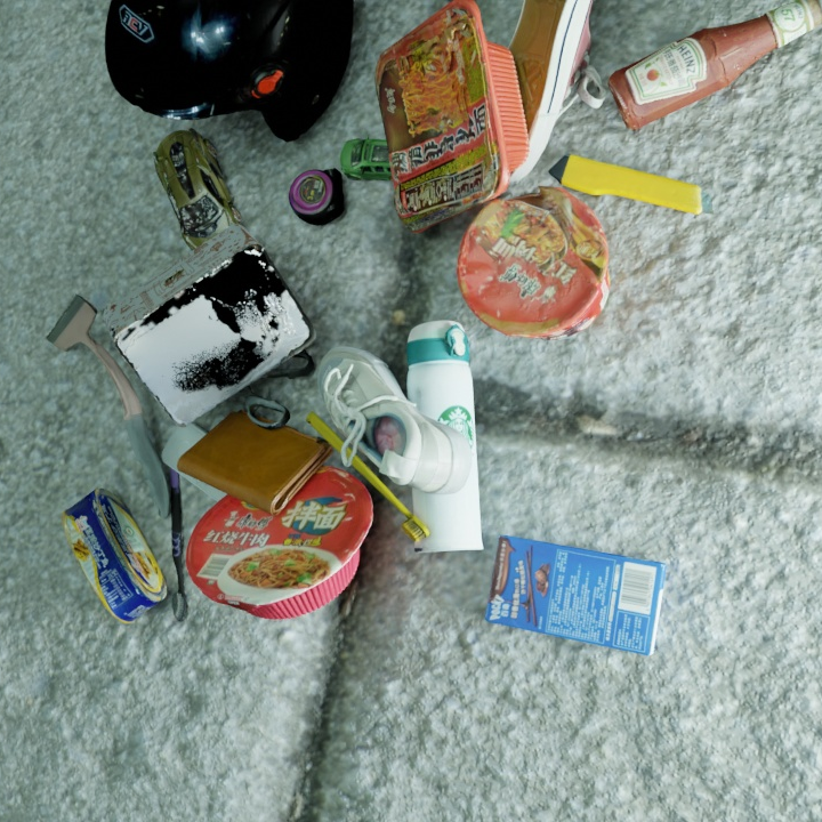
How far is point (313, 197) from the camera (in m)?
1.101
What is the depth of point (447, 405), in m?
0.986
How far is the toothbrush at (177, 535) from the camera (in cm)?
115.7
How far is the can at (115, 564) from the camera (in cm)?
115.0
